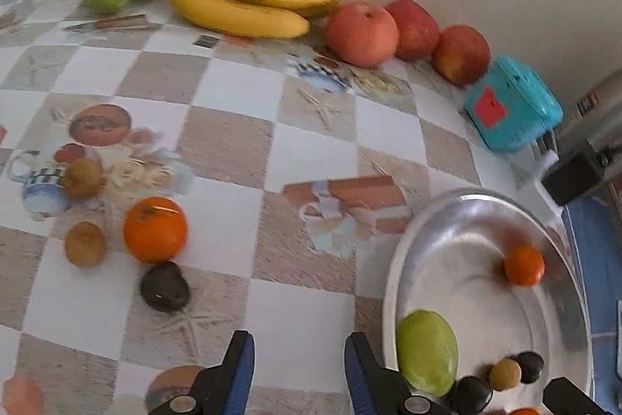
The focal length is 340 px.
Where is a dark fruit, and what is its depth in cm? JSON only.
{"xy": [164, 286], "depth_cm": 16.3}
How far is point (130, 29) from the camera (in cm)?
25.1
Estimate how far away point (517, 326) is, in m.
0.24
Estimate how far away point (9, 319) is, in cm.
14.5
